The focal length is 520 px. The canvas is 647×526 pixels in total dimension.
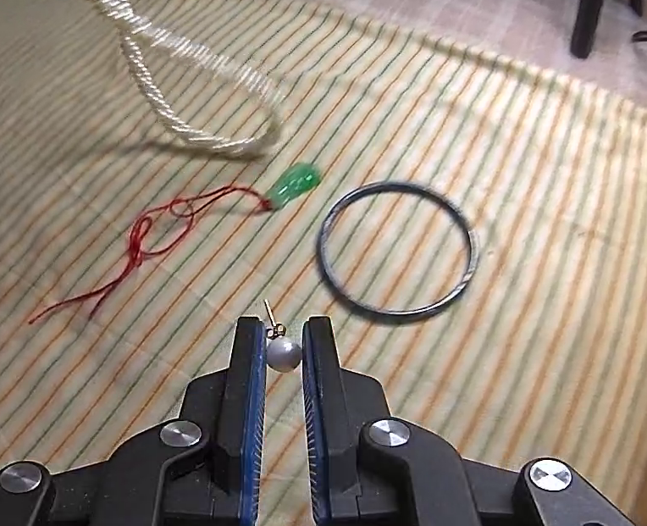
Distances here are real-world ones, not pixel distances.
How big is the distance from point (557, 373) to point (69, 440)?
0.202 m

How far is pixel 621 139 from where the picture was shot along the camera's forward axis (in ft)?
0.860

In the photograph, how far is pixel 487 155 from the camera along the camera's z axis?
0.843 feet

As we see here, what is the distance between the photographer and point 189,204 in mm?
245

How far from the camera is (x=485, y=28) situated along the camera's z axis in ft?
1.040

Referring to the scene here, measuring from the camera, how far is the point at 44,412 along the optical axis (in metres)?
0.194

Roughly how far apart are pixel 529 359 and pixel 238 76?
21.9cm

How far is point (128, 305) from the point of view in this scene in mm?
218

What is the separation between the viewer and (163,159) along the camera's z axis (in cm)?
25.9

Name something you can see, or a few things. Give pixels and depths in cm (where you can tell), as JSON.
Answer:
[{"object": "striped cloth", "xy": [549, 178], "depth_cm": 24.9}, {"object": "hanging pearl necklace", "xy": [159, 42]}]

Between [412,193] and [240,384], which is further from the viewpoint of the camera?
[412,193]

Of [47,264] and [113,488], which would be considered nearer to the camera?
[113,488]

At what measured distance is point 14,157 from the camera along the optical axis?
261mm

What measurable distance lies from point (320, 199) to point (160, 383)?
0.111 metres

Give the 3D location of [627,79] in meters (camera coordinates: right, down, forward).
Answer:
(0.211, -0.117, 0.296)

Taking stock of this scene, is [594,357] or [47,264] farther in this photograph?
[47,264]

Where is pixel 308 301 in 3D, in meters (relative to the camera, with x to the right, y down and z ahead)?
(-0.006, 0.016, 0.219)

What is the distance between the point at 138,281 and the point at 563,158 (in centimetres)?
22.3
